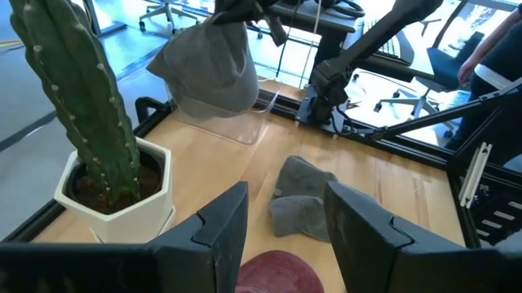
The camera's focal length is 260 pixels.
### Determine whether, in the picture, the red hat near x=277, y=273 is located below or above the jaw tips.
below

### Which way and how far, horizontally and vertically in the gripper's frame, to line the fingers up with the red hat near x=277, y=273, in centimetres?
right by 1.0 cm; down by 24.7 cm

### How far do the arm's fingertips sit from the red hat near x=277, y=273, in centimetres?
32.0 cm

